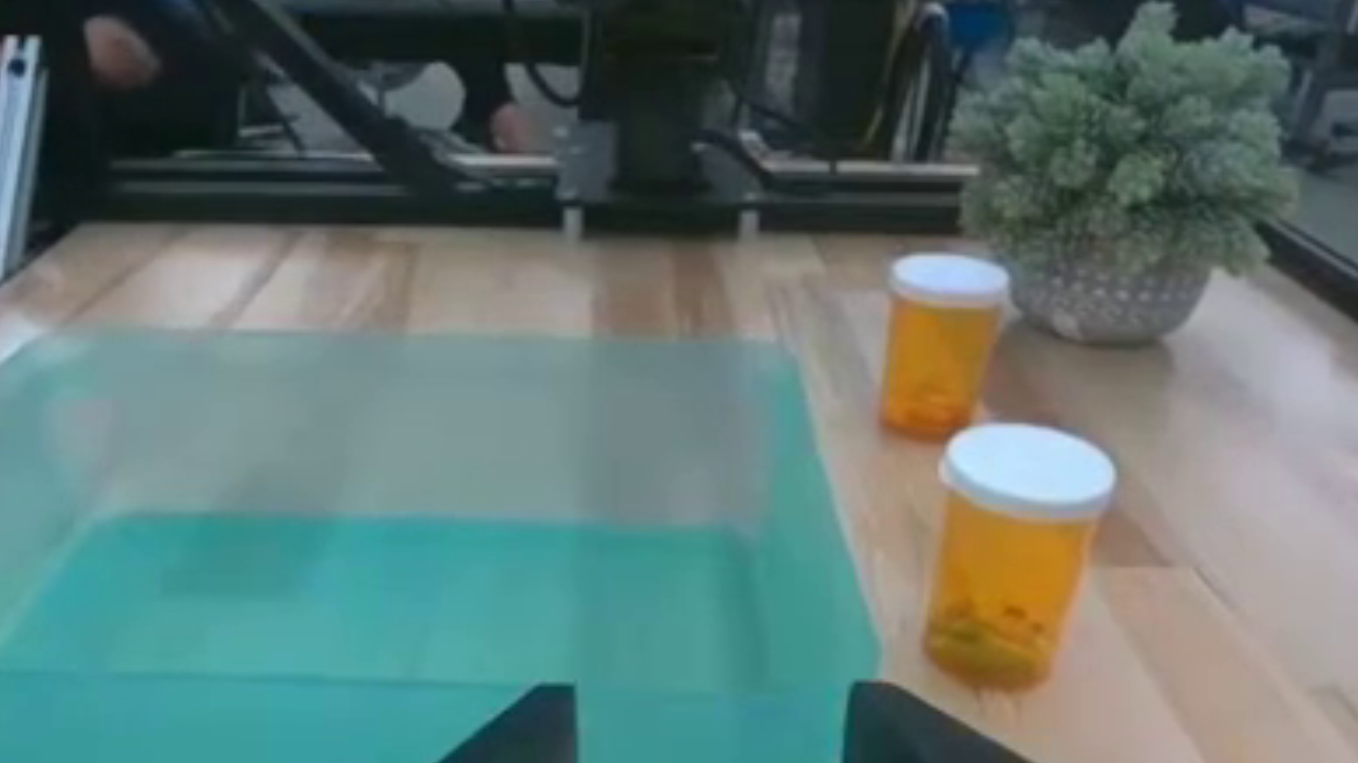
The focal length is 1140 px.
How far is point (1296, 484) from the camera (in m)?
0.439
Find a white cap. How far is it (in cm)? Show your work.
Position in the image: (1027, 470)
Endpoints: (947, 451), (1110, 492)
Size in the image = √((1110 − 947)² + (492 − 451)²) = 168 px
Actual size ≈ 4.4 cm
Distance from the camera = focal length × actual size ÷ size in the image = 1140 × 4.4 ÷ 168 = 29.9 cm
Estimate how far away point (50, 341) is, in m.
0.370
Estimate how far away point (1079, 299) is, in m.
0.535
